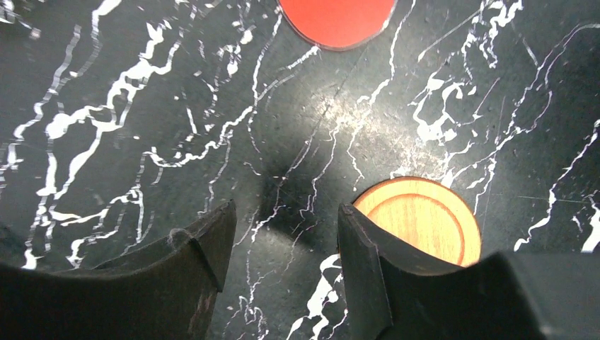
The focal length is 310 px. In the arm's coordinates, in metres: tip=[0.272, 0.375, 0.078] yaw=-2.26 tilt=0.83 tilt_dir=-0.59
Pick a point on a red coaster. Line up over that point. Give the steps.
Red coaster: at (336, 24)
Where the gripper would land: (297, 195)
Gap right in the picture ≈ 0.026 m
Gap up in the picture ≈ 0.110 m
Picture right, in the arm's axes = (cos(yaw), sin(yaw)) = (cos(-2.26), sin(-2.26)) = (-0.636, -0.772)
Picture up, in the arm's axes = (-sin(yaw), cos(yaw)) = (0.772, -0.636)
Move = gap right · picture right + gap up · picture up = 0.026 · (-0.636, -0.772) + 0.110 · (0.772, -0.636) = (0.068, -0.090) m
New position = tip + move = (0.272, 0.375) + (0.068, -0.090) = (0.340, 0.285) m
Length of the move = √(0.068² + (-0.090)²) = 0.113 m
Lined up already (within 0.02 m)? 0.113 ≥ 0.02, so no
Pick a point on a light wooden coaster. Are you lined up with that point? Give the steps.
Light wooden coaster: at (411, 205)
Where the gripper would land: (297, 195)
Gap right in the picture ≈ 0.075 m
Gap up in the picture ≈ -0.006 m
Picture right, in the arm's axes = (cos(yaw), sin(yaw)) = (cos(-2.26), sin(-2.26)) = (-0.636, -0.772)
Picture up, in the arm's axes = (-sin(yaw), cos(yaw)) = (0.772, -0.636)
Move = gap right · picture right + gap up · picture up = 0.075 · (-0.636, -0.772) + (-0.006) · (0.772, -0.636) = (-0.052, -0.054) m
New position = tip + move = (0.272, 0.375) + (-0.052, -0.054) = (0.220, 0.321) m
Length of the move = √((-0.052)² + (-0.054)²) = 0.075 m
Lined up (within 0.02 m)? 0.075 ≥ 0.02, so no
